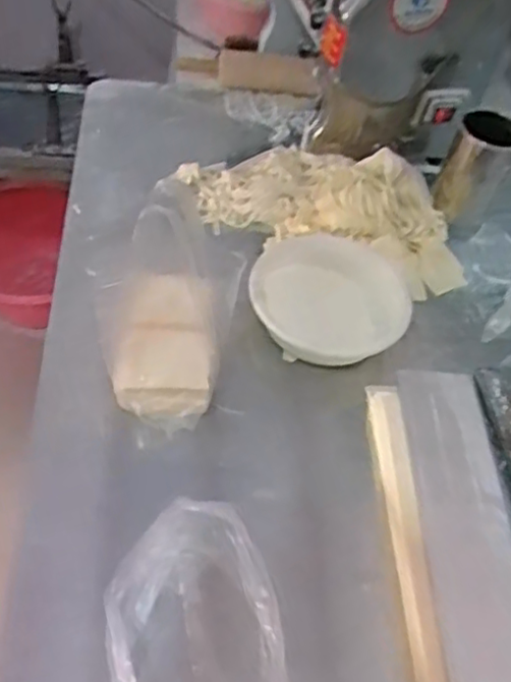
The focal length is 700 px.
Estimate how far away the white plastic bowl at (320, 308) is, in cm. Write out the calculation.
Opposite edges: (250, 300), (412, 300)
Actual size ≈ 19.9 cm
Apparent size = 412 − 250 = 162 px
Depth = focal length × actual size ÷ apparent size = 700 × 19.9 ÷ 162 = 86.0 cm
